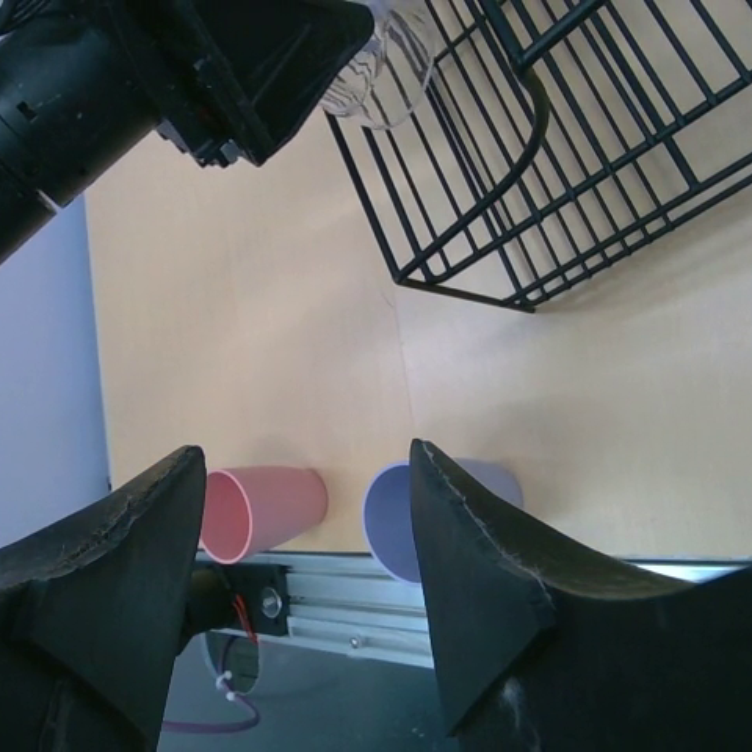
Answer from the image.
The red cup doesn't move. Which direction in the frame, up or down, does the dish rack at (580, 126) have to travel to reach it?
Answer: down
in this photo, which way does the dish rack at (580, 126) have to slide to end up at the red cup: right or left?
Answer: left
